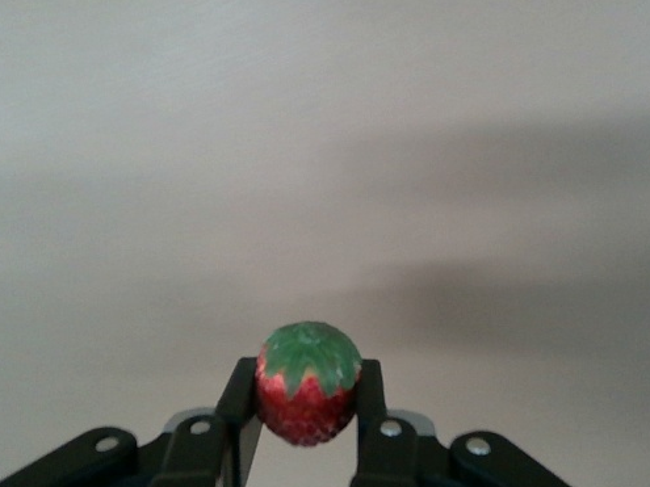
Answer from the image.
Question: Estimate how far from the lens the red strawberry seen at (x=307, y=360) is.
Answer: About 13.1 cm

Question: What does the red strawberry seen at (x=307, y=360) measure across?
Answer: About 2.6 cm

